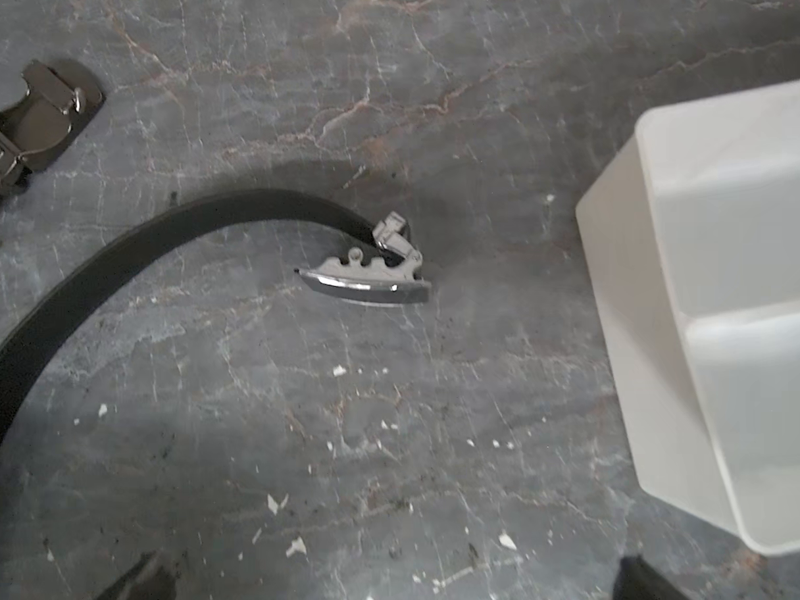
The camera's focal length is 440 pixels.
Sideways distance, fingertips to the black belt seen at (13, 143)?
left: 0.24 m
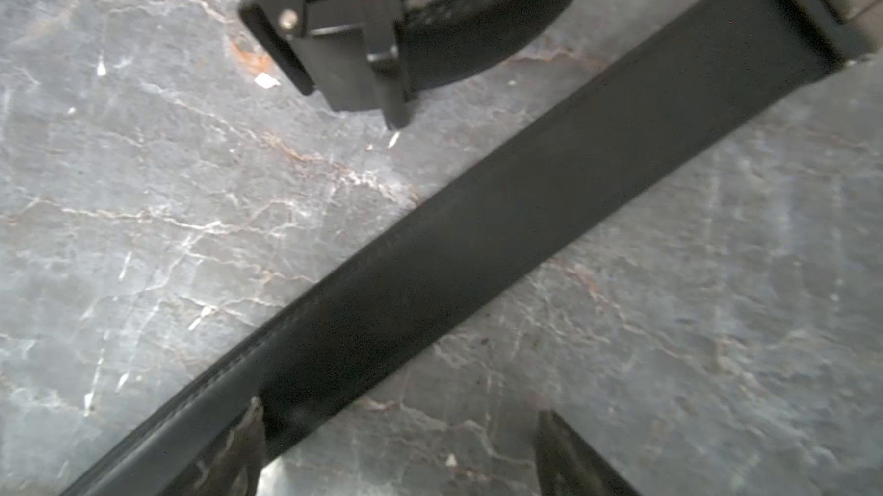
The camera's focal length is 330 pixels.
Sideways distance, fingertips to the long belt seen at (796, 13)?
right: 0.11 m
